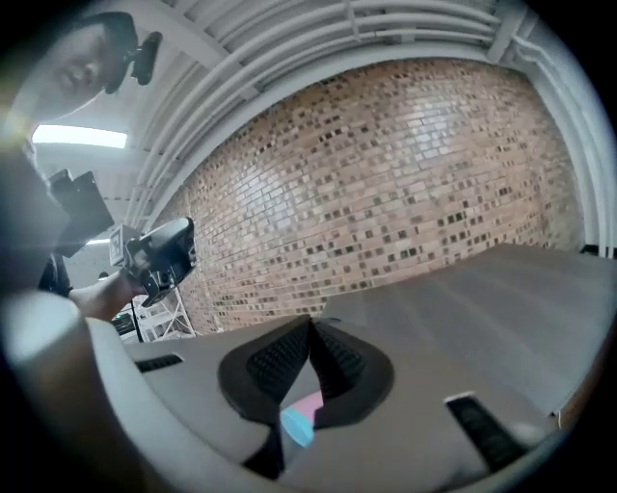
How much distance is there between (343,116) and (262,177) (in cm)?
77.2

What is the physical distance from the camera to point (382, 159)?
31.13 inches

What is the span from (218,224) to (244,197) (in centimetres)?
42.8

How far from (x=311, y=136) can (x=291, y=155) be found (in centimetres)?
20.8

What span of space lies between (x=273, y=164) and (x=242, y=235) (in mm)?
653

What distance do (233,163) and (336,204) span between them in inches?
41.84

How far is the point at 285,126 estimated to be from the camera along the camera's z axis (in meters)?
0.986

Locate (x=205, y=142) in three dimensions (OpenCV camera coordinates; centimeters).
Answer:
(-124.3, -120.3, 132.5)

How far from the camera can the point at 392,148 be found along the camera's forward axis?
75.7cm

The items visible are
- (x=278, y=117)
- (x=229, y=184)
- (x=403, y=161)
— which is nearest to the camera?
(x=403, y=161)

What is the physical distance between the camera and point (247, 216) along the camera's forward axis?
1169mm

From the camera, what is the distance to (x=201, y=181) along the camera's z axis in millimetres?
1371

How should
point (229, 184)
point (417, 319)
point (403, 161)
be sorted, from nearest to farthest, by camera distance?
point (417, 319)
point (403, 161)
point (229, 184)

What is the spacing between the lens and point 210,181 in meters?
1.315

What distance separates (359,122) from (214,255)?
1.744 metres

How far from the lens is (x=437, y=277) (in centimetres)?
58.2

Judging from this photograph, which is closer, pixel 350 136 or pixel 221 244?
pixel 350 136

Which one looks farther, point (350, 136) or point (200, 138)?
point (200, 138)

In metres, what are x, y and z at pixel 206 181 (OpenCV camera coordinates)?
(-1.126, -0.674, 1.340)

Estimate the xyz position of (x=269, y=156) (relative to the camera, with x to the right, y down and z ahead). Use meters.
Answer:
(-0.318, -0.698, 1.054)

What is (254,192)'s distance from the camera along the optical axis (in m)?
1.124

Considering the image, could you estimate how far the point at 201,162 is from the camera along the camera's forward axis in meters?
1.356
